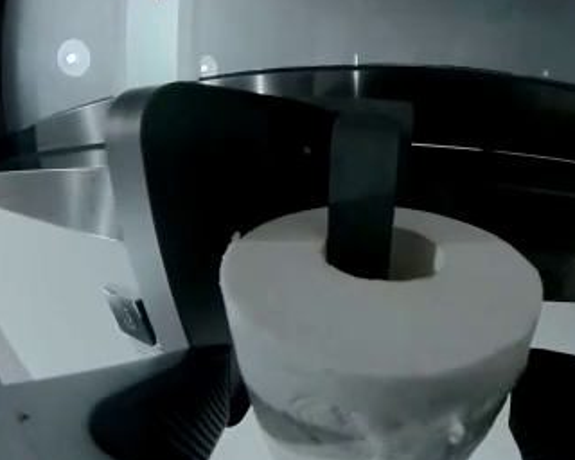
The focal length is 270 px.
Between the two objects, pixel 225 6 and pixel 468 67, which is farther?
pixel 225 6

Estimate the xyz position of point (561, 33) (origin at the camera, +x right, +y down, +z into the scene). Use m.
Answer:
(0.325, -0.259, 0.179)

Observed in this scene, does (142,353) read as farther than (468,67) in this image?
Yes

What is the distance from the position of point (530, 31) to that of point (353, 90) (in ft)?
0.83

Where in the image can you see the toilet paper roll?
(383, 342)

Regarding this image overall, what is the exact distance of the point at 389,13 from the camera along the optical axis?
27.7cm

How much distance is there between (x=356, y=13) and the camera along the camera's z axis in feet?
0.97

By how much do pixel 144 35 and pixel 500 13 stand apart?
598mm

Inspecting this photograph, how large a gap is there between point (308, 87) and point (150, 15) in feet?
1.21

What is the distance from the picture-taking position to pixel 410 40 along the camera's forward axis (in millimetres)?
279

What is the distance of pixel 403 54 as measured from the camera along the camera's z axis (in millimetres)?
291

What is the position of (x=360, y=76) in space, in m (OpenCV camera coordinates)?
(0.086, -0.204, 0.319)

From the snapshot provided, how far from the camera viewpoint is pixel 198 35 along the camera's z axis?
15.98 inches

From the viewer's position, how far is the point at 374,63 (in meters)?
0.31

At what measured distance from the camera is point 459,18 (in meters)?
0.24

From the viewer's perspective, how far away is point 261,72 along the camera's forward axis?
1.247 feet

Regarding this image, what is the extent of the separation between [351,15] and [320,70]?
0.287 feet

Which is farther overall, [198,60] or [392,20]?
[198,60]
